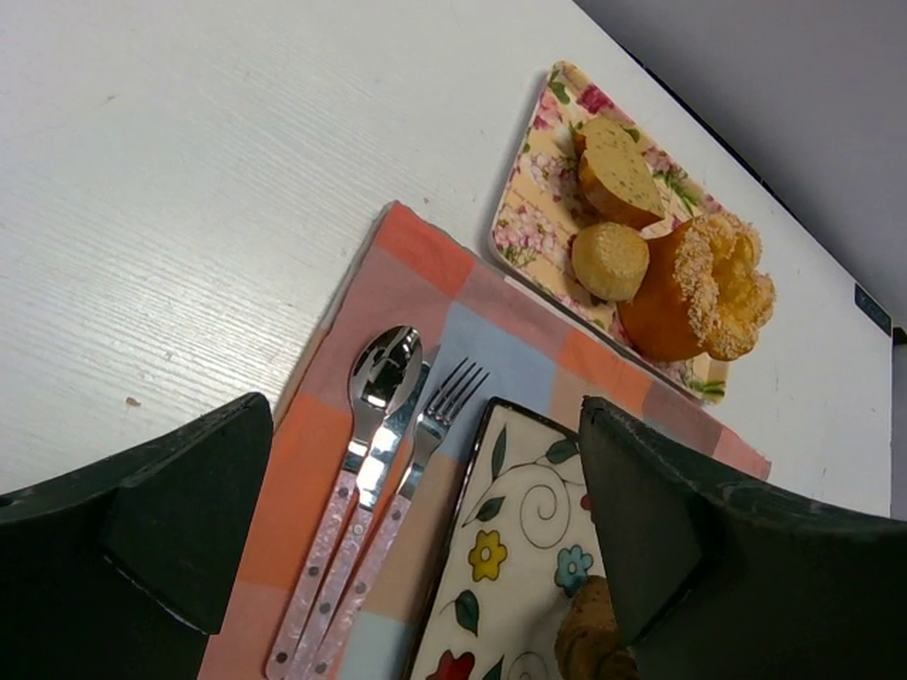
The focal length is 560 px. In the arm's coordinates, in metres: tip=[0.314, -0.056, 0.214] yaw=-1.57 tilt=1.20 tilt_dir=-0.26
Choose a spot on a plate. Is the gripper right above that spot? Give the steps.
Plate: at (543, 211)
Where the gripper would land: (239, 444)
Error right in the picture ≈ 0.223 m
Error up in the picture ≈ 0.197 m
Picture right, in the arm's axes = (cos(yaw), sin(yaw)) = (cos(-1.57), sin(-1.57)) = (0.001, -1.000)
Picture up, in the arm's axes = (-sin(yaw), cos(yaw)) = (1.000, 0.001)
Move = error right × picture right + error up × picture up = 0.223 × (0.001, -1.000) + 0.197 × (1.000, 0.001) = (0.197, -0.223) m
Goal = tip + move = (0.314, -0.056) + (0.197, -0.223) = (0.511, -0.279) m
Distance to move = √(0.197² + (-0.223)²) = 0.298 m
Lined up (within 0.02 m)? 0.298 ≥ 0.02, so no
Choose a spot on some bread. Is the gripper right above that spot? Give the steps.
Bread: at (610, 255)
Where the gripper would land: (239, 444)
Error right in the picture ≈ 0.256 m
Error up in the picture ≈ 0.153 m
Picture right, in the arm's axes = (cos(yaw), sin(yaw)) = (cos(-1.57), sin(-1.57)) = (0.001, -1.000)
Picture up, in the arm's axes = (-sin(yaw), cos(yaw)) = (1.000, 0.001)
Move = error right × picture right + error up × picture up = 0.256 × (0.001, -1.000) + 0.153 × (1.000, 0.001) = (0.153, -0.256) m
Goal = tip + move = (0.314, -0.056) + (0.153, -0.256) = (0.467, -0.312) m
Distance to move = √(0.153² + (-0.256)²) = 0.298 m
Lined up (within 0.02 m)? 0.298 ≥ 0.02, so no
